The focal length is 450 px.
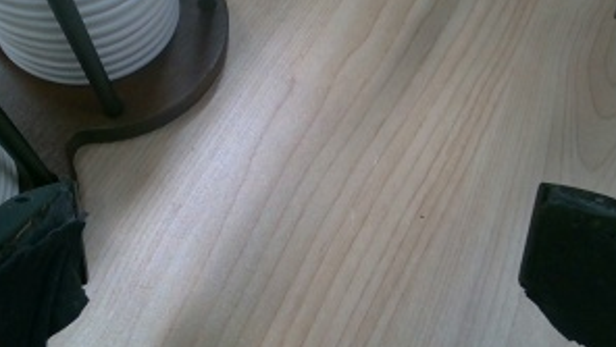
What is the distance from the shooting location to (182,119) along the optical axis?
7.20 inches

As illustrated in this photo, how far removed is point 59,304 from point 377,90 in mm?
162

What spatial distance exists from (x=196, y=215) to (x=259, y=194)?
0.025 meters

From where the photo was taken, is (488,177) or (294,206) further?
(488,177)

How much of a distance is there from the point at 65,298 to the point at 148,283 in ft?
0.263

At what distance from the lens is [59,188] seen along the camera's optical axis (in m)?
0.080

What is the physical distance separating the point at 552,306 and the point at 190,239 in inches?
4.58

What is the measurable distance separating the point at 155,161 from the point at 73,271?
99 millimetres

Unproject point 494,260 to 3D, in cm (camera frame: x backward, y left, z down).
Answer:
(-18.1, -7.1, 3.4)

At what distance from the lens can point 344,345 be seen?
6.20 inches

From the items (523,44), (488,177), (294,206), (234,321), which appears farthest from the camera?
(523,44)

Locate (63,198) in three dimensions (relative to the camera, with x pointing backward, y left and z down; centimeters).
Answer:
(-7.9, 4.6, 0.5)

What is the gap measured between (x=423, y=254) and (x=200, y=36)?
126 millimetres

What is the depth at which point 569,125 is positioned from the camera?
0.215 metres

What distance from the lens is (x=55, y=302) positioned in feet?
0.240

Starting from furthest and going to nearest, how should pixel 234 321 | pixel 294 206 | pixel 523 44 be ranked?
pixel 523 44, pixel 294 206, pixel 234 321

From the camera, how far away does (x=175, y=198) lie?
168 mm

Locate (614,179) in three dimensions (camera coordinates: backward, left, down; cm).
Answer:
(-20.7, -12.9, 0.3)

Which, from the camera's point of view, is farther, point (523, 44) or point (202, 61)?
point (523, 44)

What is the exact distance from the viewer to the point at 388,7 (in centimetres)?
22.7

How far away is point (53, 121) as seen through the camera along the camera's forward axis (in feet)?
0.527

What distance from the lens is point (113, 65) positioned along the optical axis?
0.540 ft

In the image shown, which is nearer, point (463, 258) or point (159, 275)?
point (159, 275)
